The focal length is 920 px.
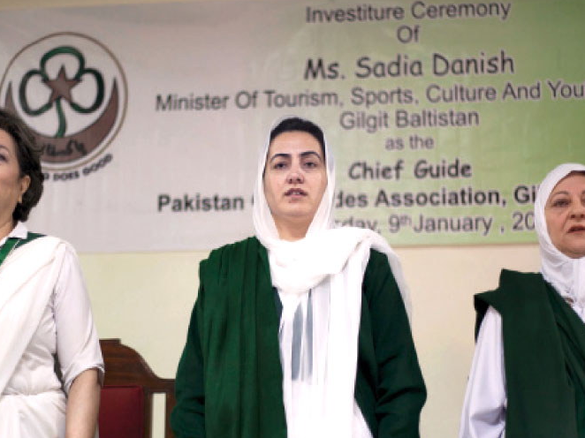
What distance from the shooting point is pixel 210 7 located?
3.95 metres

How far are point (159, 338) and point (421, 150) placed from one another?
1.33m

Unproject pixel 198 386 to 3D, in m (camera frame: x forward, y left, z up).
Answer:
(2.39, 0.25, -0.44)

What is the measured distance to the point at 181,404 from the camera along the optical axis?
2368 millimetres

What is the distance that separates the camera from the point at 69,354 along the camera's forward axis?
241 cm

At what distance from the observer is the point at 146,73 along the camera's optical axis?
394cm

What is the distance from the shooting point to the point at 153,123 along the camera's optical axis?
3.90 metres

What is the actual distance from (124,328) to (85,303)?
138 centimetres

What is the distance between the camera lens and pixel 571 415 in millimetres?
2364

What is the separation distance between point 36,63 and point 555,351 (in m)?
2.60

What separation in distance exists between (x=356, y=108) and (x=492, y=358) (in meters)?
1.57

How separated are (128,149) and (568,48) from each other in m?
1.87

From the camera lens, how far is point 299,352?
2345 millimetres

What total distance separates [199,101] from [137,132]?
0.29 metres

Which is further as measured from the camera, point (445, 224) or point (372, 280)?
point (445, 224)

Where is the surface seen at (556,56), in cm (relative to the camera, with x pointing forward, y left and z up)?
(376, -108, 67)

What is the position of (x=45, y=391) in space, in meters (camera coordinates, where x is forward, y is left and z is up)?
(2.35, 0.63, -0.44)

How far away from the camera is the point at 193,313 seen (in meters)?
2.51

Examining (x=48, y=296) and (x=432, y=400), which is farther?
(x=432, y=400)

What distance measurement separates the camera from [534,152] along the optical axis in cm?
370
